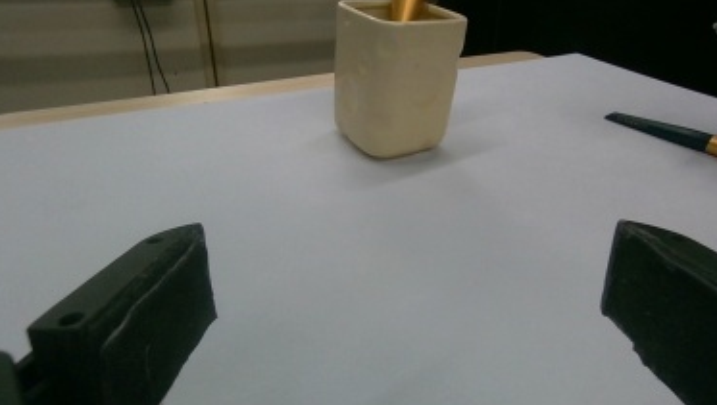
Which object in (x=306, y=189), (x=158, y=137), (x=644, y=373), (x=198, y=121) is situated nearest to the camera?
(x=644, y=373)

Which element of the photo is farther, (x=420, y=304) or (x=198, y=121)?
(x=198, y=121)

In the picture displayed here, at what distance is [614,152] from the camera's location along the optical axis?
0.39 m

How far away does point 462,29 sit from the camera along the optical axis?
0.31 m

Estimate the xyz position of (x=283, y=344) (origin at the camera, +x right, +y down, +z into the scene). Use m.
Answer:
(-0.035, 0.067, 0.196)

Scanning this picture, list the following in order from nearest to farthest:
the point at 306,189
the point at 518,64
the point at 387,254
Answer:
the point at 387,254
the point at 306,189
the point at 518,64

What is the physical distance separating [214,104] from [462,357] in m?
0.34

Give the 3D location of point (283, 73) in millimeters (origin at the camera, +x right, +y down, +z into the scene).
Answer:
(-285, -490, 1604)

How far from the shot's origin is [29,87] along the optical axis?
118.2 centimetres

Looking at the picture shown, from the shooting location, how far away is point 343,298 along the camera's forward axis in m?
0.22

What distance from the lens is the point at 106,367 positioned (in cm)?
5.9

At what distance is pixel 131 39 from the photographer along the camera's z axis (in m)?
1.26

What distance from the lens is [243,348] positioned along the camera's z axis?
0.19 m

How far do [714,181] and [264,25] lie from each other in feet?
4.67

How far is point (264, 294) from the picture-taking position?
22.0cm

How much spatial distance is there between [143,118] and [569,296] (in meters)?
0.38

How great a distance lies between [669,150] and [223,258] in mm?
420

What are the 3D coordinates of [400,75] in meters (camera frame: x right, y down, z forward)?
(0.031, -0.091, 0.301)

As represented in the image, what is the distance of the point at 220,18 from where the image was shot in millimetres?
1389

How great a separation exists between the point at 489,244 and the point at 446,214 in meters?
0.04

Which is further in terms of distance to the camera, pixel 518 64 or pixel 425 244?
pixel 518 64

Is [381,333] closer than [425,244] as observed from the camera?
Yes

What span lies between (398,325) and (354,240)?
2.70 inches
